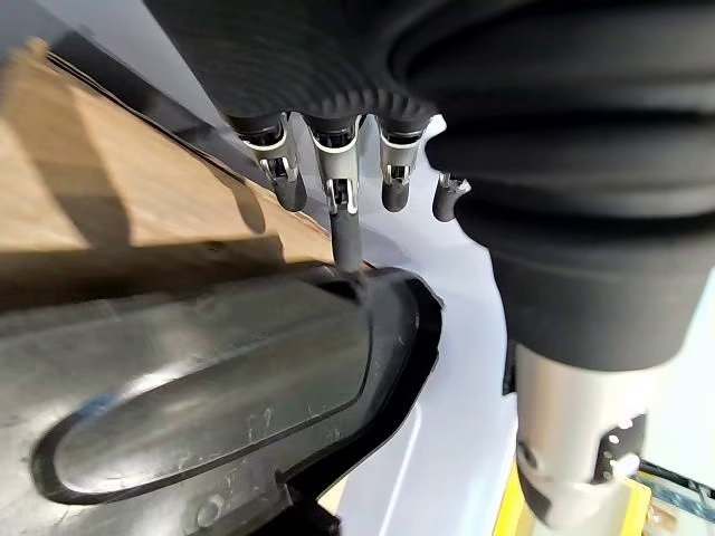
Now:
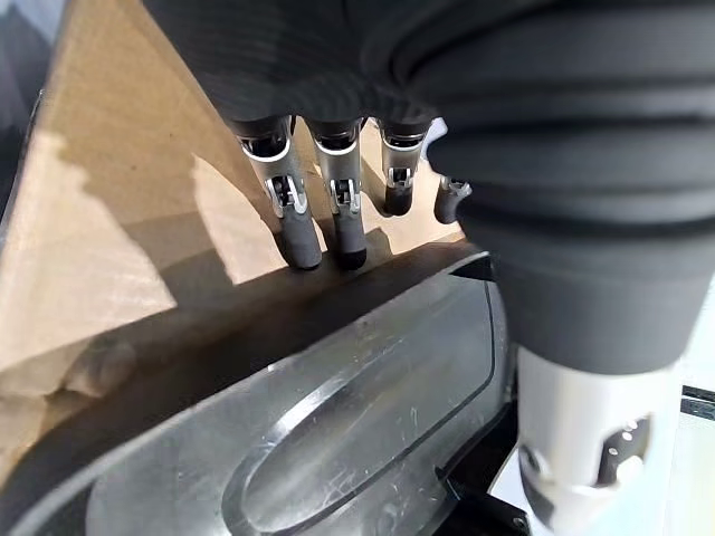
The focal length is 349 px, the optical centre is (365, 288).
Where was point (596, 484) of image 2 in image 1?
on the gripper
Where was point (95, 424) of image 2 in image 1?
out of view
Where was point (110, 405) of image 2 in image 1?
out of view
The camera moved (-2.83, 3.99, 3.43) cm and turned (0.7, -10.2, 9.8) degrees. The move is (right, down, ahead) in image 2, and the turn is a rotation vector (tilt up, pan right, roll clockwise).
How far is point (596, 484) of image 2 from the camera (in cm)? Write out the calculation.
Same point in image 1: it moves with the camera, so can't triangulate
Estimated depth ≈ 7.1 cm
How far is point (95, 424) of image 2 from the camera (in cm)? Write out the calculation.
Same point in image 1: out of view, so can't triangulate
Estimated depth ≈ 9.8 cm
